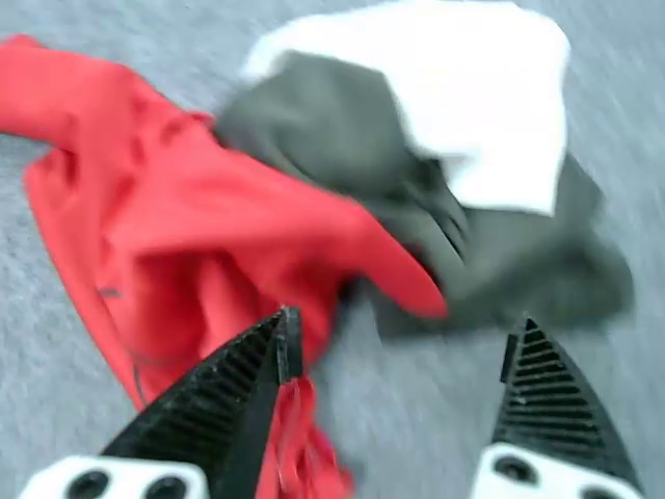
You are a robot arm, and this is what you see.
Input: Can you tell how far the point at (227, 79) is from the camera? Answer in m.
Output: 0.318m
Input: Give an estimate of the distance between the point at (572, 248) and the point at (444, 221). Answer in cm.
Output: 6.8cm
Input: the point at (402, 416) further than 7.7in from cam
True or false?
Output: true
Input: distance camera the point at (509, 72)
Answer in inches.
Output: 10.1in
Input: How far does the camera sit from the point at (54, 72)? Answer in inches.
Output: 10.5in
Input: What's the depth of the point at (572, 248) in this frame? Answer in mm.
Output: 249mm
